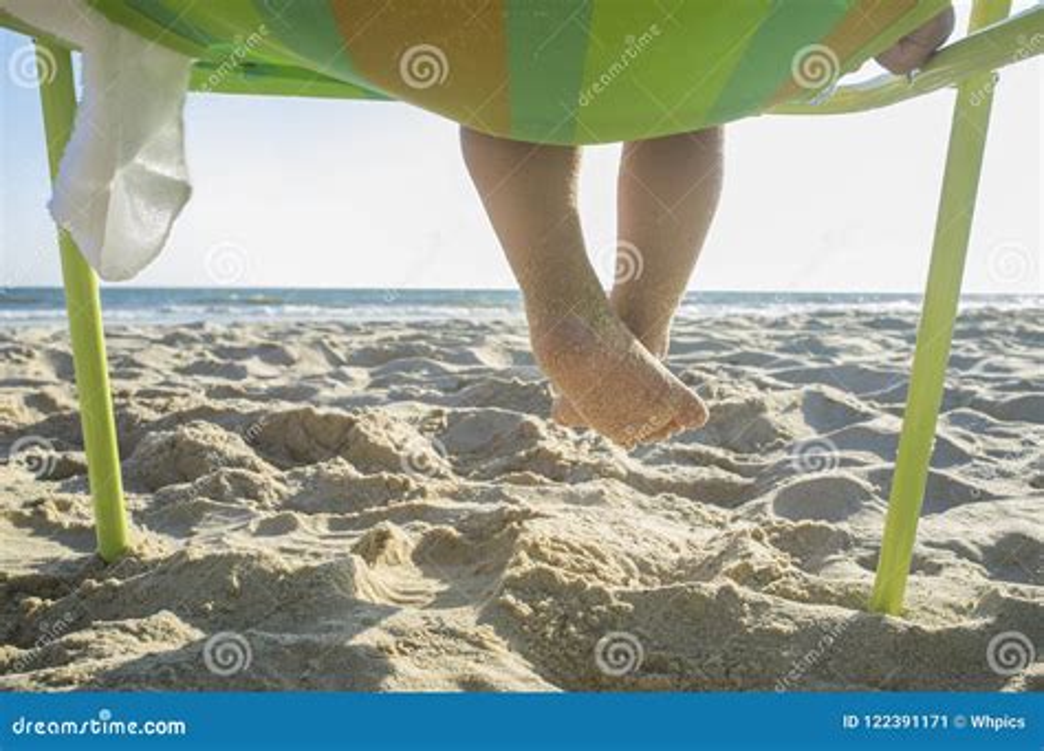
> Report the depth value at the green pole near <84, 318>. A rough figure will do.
~88 centimetres
